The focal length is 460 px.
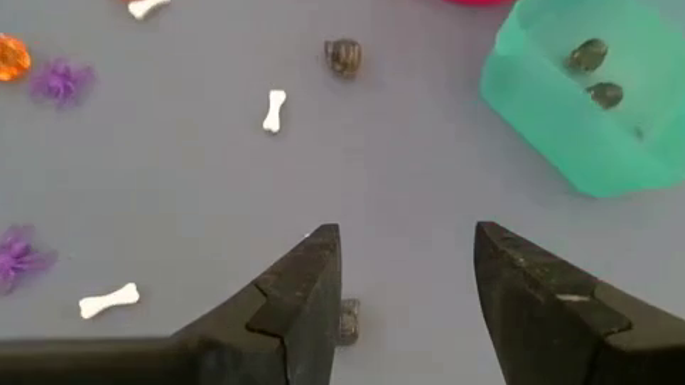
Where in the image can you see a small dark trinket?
(346, 321)

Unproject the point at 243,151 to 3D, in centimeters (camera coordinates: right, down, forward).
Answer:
(-5.4, -2.3, 25.5)

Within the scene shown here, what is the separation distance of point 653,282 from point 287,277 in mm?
273

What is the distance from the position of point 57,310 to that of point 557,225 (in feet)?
0.876

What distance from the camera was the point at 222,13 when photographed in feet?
0.921

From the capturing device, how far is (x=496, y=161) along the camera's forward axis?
277 millimetres

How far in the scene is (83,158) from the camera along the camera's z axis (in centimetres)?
24.2

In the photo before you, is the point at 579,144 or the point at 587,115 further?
the point at 579,144

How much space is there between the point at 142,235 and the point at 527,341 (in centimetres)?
20.4

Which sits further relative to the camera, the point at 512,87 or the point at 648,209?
the point at 648,209

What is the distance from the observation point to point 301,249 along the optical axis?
0.091 metres

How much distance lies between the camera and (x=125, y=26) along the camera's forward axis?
10.59 inches

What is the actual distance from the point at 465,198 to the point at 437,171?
2.3 cm

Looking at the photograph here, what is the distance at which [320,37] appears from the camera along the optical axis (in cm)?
28.6

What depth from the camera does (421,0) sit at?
307mm

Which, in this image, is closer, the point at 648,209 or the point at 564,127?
the point at 564,127

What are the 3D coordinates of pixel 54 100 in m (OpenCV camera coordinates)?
(-0.154, -0.050, 0.249)

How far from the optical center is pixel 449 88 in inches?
11.33
